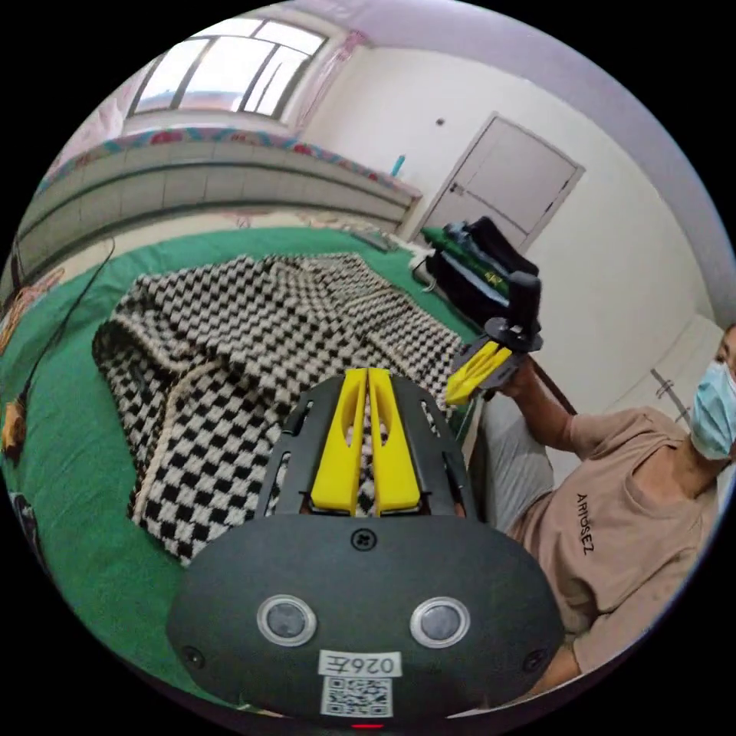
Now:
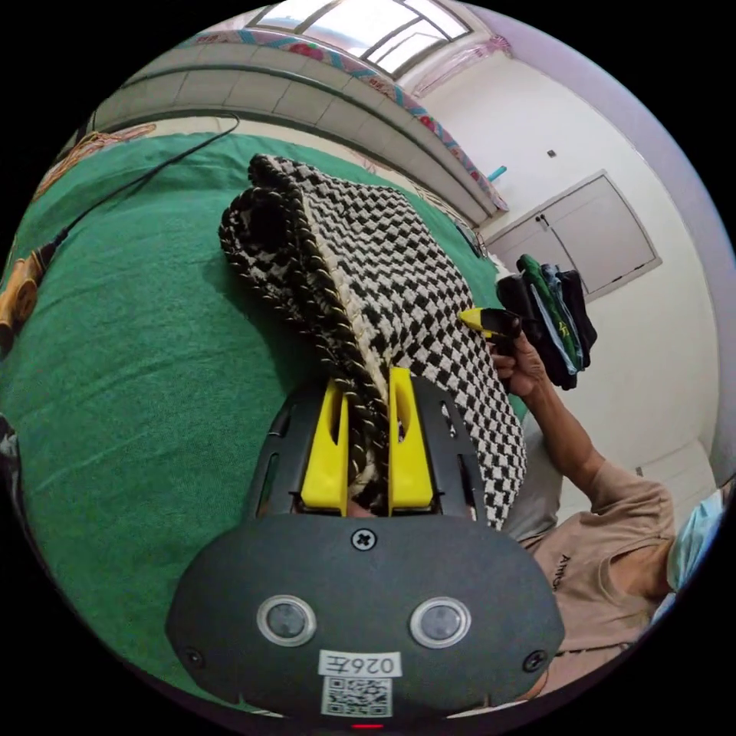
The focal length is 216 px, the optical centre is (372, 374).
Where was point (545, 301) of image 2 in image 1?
[461, 261]
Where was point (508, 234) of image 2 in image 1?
[431, 217]
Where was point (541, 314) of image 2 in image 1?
[463, 275]
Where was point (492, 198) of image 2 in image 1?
[401, 190]
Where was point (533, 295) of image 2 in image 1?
[447, 261]
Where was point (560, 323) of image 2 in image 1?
[487, 274]
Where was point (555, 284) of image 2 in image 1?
[464, 238]
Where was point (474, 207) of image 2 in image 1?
[389, 206]
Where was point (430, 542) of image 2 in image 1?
on the gripper
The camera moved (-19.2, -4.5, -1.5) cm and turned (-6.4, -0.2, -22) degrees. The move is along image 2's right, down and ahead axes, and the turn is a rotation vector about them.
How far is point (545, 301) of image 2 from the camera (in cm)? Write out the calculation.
Same point in image 1: (461, 261)
Lens distortion: too large to triangulate
Estimated depth ≈ 62.5 cm
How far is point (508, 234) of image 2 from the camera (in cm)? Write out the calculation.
Same point in image 1: (431, 217)
Lens distortion: too large to triangulate
Estimated depth ≈ 188.2 cm
